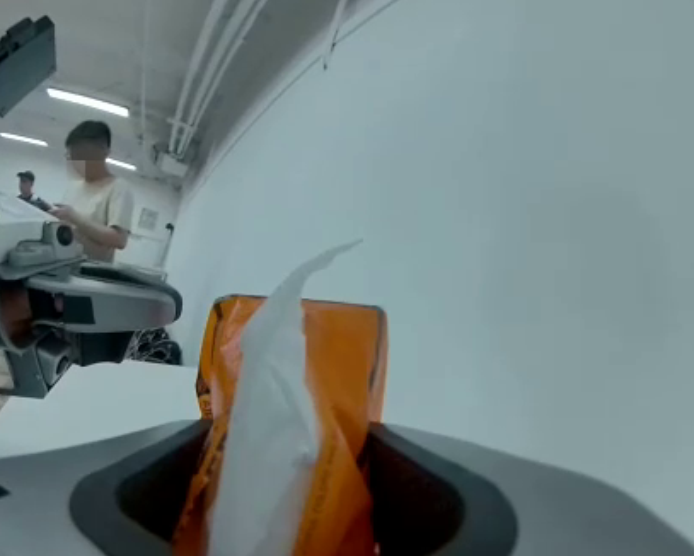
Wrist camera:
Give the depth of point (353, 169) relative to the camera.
70.8 centimetres
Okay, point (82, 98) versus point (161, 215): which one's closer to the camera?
point (82, 98)
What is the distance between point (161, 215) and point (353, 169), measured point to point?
643.3 centimetres
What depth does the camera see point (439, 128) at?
51.2 centimetres
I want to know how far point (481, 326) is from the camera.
37.1 centimetres
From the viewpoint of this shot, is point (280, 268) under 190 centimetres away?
yes
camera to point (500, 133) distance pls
40.6 centimetres
